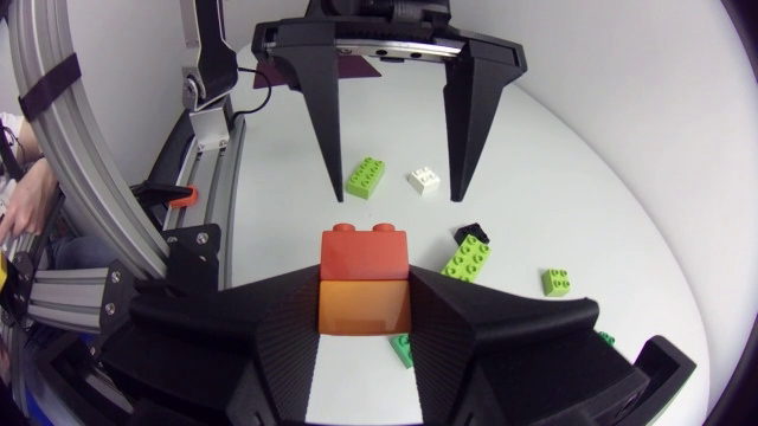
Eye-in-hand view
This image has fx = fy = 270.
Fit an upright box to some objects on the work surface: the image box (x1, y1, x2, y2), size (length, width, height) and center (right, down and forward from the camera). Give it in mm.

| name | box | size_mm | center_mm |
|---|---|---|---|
| lime green toy brick | [541, 269, 571, 297] | [36, 31, 22] | [225, 94, 282] |
| lime green toy brick | [346, 157, 385, 200] | [60, 35, 24] | [-16, -46, 369] |

